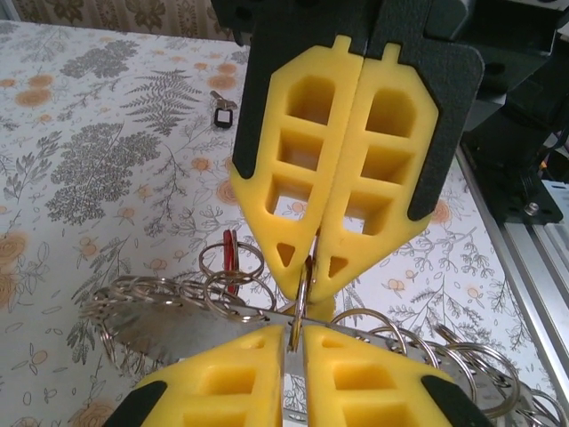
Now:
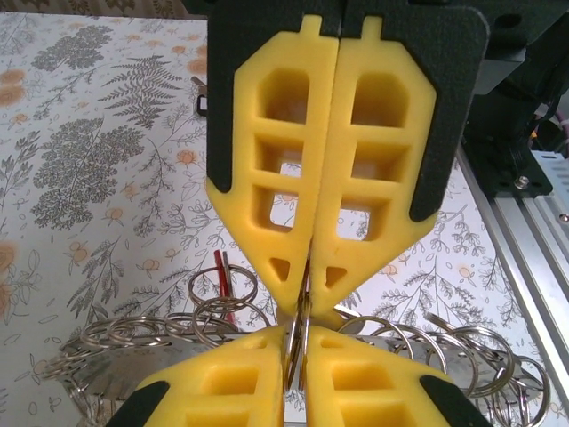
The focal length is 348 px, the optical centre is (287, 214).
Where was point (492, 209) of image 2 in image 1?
[501, 233]
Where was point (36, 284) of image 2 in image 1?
[44, 275]
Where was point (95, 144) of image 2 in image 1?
[113, 147]
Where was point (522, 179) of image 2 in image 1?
[532, 205]
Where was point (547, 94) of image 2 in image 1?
[558, 123]
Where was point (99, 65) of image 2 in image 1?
[123, 75]
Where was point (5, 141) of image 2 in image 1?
[28, 139]
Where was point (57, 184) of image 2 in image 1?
[73, 181]
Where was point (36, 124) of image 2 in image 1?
[59, 125]
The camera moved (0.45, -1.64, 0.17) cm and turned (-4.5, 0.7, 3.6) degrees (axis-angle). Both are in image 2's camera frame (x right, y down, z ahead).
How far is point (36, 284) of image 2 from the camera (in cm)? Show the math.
Match in image 1: (44, 275)
Lens distortion: small
Without the rotation = (44, 275) rotated by (4.5, -0.7, -3.6) degrees = (44, 263)
Parallax in y = 263 − 284 = -21 px
Pixels from centre = 263 − 214 = 49 px
Depth = (focal length × move down − pixels from centre × move ahead) ÷ parallax = (348 × (-1.64) − 49 × 0.17) ÷ (-21) = (-570.72 − 8.33) ÷ (-21) = -579.05 ÷ (-21) = 27.6 cm
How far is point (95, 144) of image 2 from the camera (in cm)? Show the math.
Match in image 1: (113, 147)
Lens distortion: small
Without the rotation = (113, 147) rotated by (4.5, -0.7, -3.6) degrees = (100, 129)
Parallax in y = 129 − 144 = -15 px
Pixels from centre = 129 − 214 = -85 px
Depth = (focal length × move down − pixels from centre × move ahead) ÷ parallax = (348 × (-1.64) − (-85) × 0.17) ÷ (-15) = (-570.72 − (-14.45)) ÷ (-15) = -556.27 ÷ (-15) = 37.1 cm
